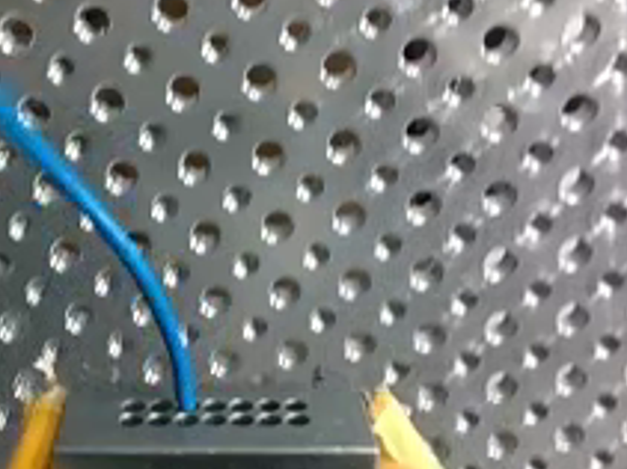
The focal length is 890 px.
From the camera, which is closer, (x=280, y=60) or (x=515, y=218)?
(x=280, y=60)

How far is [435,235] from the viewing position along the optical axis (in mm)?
255

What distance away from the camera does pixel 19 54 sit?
0.740 ft

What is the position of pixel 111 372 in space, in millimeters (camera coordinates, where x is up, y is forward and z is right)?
(-41, 261, -60)

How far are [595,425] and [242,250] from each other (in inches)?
4.83

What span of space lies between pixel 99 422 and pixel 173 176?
12.6cm

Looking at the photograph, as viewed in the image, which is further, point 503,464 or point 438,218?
point 503,464

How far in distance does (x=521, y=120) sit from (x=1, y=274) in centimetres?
14.9

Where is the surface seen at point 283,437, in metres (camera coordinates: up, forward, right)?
(-0.028, 0.121, -0.004)

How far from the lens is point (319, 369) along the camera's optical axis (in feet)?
0.87

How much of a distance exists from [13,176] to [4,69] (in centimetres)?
2.9

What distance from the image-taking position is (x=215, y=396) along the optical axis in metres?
0.13

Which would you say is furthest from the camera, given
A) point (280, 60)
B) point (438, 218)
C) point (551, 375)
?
point (551, 375)

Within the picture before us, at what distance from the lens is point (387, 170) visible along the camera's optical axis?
249 mm

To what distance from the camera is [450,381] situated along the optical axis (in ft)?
0.89

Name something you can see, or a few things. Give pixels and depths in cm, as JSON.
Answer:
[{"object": "rigid connector", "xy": [215, 440], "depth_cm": 12.0}]

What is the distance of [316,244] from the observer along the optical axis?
25.6 cm

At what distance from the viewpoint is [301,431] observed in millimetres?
122
